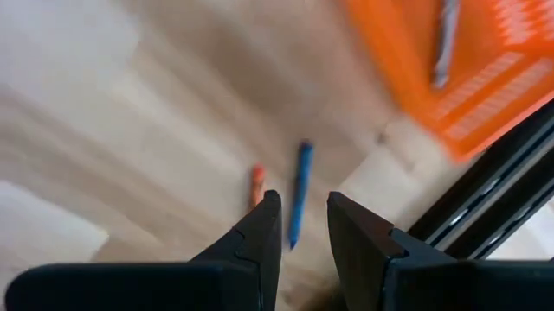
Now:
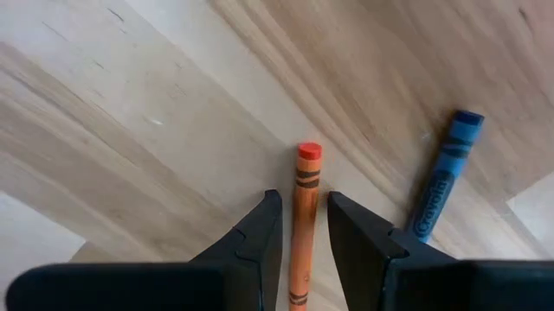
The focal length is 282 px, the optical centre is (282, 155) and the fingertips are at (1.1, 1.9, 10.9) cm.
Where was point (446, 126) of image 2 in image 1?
[299, 152]
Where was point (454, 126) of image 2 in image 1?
[302, 152]
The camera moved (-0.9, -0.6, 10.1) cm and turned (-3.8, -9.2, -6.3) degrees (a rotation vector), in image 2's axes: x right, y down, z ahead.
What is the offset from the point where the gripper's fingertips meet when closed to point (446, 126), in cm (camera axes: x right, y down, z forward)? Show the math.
Same point in image 1: (299, 152)
Lens distortion: small
Without the rotation = (299, 152) rotated by (3.8, 9.2, 6.3) degrees = (347, 137)
Parallax in x = 347 - 446 = -99 px
Pixels from centre = 347 - 282 = 65 px
Depth = (focal length × move right - pixels from centre × move ahead) / parallax = (282 × (-0.9) - 65 × 10.1) / (-99) = (-253.8 - 656.5) / (-99) = -910.3 / (-99) = 9.2 cm
Right of the camera = (x - centre x) × depth / focal length = (446 - 282) × 9.2 / 282 = 5.4 cm
Down from the camera = (y - centre y) × depth / focal length = (126 - 155) × 9.2 / 282 = -0.9 cm
Offset = (right, down, depth) - fingertips = (5.4, -0.9, 9.2) - (1.1, 1.9, 10.9) = (4.3, -2.8, -1.7) cm
Between the fingers? no
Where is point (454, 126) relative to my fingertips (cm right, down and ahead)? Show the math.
Same point in image 1: (302, 152)
Lens distortion: small
Without the rotation = (302, 152) rotated by (3.8, 9.2, 6.3) degrees = (350, 138)
Parallax in x = 350 - 454 = -104 px
Pixels from centre = 350 - 282 = 68 px
Depth = (focal length × move right - pixels from centre × move ahead) / parallax = (282 × (-0.9) - 68 × 10.1) / (-104) = (-253.8 - 686.8) / (-104) = -940.6 / (-104) = 9.0 cm
Right of the camera = (x - centre x) × depth / focal length = (454 - 282) × 9.0 / 282 = 5.5 cm
Down from the camera = (y - centre y) × depth / focal length = (126 - 155) × 9.0 / 282 = -0.9 cm
Offset = (right, down, depth) - fingertips = (5.5, -0.9, 9.0) - (1.1, 1.9, 10.9) = (4.4, -2.8, -1.9) cm
Between the fingers? no
